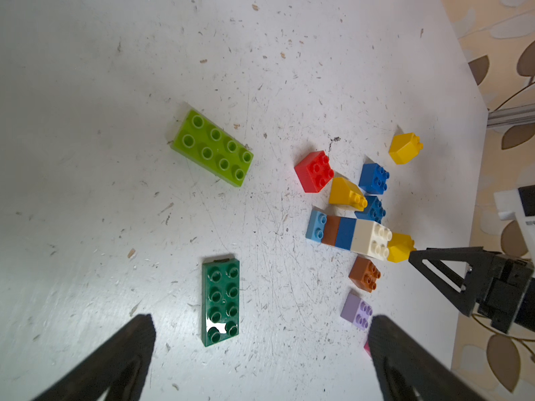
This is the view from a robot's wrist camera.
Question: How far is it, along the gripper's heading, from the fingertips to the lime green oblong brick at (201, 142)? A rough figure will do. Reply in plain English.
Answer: Measured along the approach axis, the fingertips are short of the lime green oblong brick at (201, 142) by 11 centimetres.

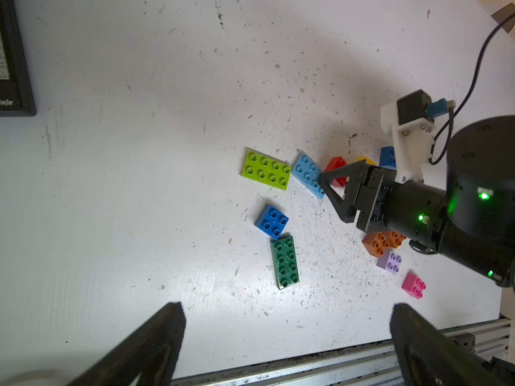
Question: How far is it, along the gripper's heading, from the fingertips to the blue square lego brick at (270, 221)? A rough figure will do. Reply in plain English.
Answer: Measured along the approach axis, the fingertips are short of the blue square lego brick at (270, 221) by 17 centimetres.

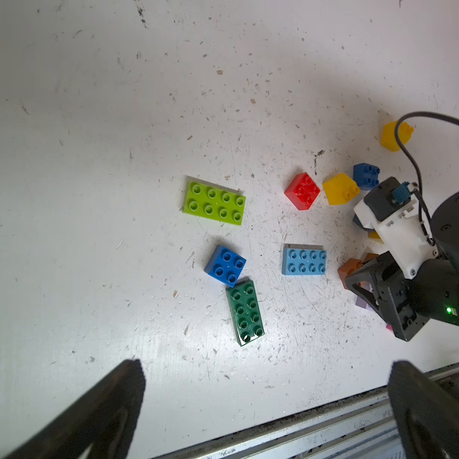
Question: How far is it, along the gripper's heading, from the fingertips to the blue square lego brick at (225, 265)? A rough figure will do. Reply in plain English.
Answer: Measured along the approach axis, the fingertips are short of the blue square lego brick at (225, 265) by 16 centimetres.

